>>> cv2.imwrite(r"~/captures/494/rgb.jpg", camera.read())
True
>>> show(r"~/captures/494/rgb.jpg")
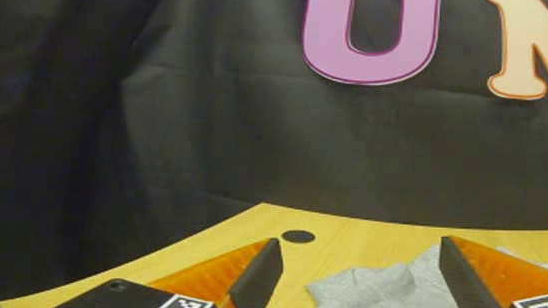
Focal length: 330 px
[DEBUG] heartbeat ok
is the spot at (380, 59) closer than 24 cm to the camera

No

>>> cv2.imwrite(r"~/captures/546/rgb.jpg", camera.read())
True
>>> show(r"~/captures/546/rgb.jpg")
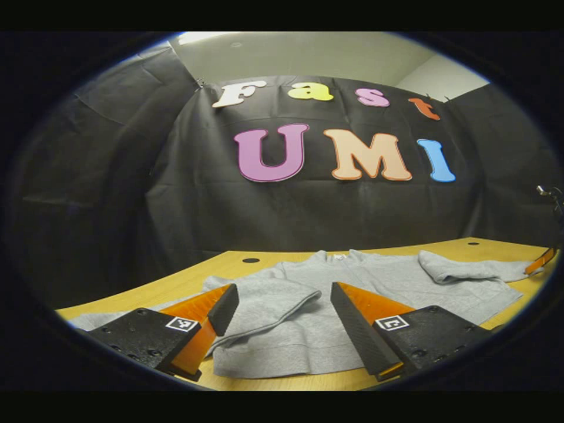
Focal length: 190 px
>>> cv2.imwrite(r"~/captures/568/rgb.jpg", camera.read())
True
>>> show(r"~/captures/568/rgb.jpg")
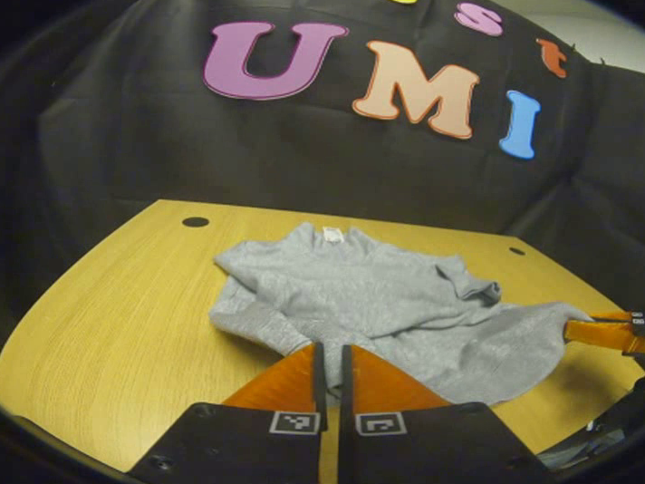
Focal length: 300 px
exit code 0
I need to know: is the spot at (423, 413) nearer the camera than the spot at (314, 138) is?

Yes

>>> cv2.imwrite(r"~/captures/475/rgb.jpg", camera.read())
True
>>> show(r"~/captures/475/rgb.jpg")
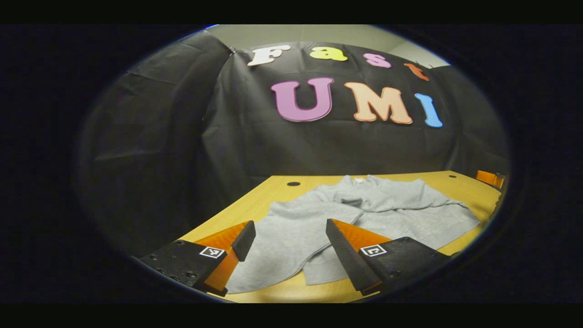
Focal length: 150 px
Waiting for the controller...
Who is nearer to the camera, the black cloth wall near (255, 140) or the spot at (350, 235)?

The spot at (350, 235)

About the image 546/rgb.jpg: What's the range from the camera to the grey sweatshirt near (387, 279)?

About 30.3 cm

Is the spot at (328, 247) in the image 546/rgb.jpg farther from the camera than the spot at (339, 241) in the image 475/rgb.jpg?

Yes

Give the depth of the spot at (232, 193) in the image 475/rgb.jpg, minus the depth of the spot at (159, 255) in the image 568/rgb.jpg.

37.4 cm

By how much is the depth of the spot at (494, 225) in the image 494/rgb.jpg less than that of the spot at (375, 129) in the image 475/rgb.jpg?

14.2 cm

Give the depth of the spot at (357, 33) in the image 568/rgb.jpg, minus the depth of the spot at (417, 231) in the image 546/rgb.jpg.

-14.0 cm

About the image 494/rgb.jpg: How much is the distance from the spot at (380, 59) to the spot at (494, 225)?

About 41.0 cm

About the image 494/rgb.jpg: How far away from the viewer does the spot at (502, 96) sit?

About 42.8 cm

